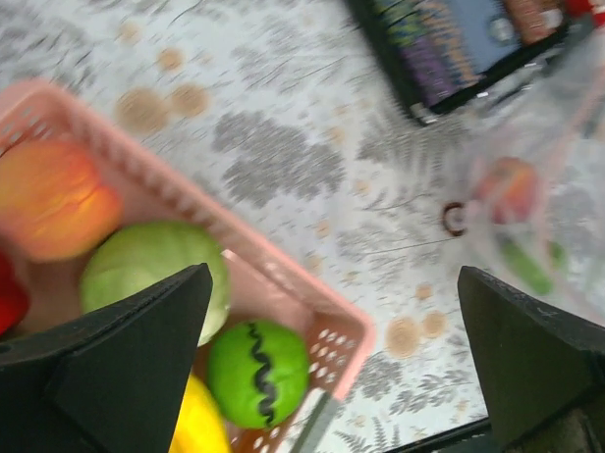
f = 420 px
- How far left or right of the fingertips is the red apple at (509, 183)? Report lengths in inches. Leave out the unit. Positive means right.
= 7.0
- Does the basket at (34, 112) lie on the left-hand or right-hand side of the gripper?
= left
- How far ahead along the tool axis is the red apple at (509, 183) from the TCP? Report lengths in inches. Leave out the unit.
= 9.1
- Depth to the basket at (34, 112), please. Report lengths in inches. Leave out the unit.
= 10.4
